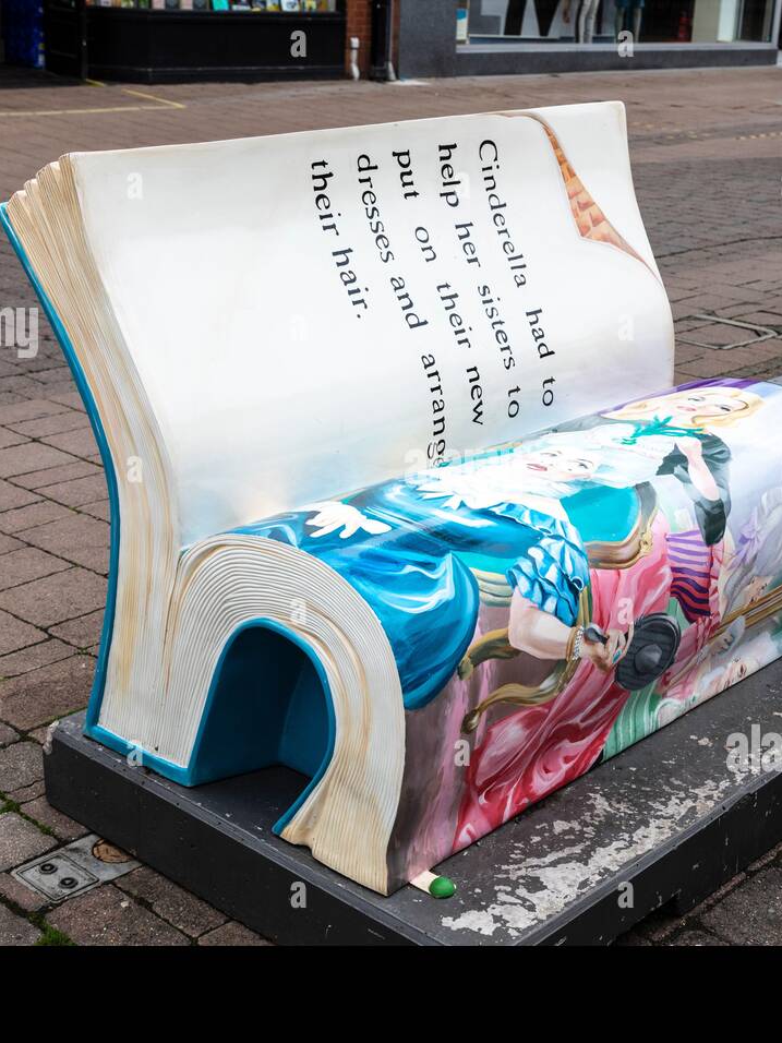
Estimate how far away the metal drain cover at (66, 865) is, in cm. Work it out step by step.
Endpoints: (11, 874), (137, 865)
Real span: about 27.4 cm
Span in the image = sqrt((137 - 11)^2 + (874 - 865)^2) = 126 px
Focal length: about 1450 px
Distance from the camera = focal length * real span / span in the image = 1450 * 27.4 / 126 = 315.3 cm
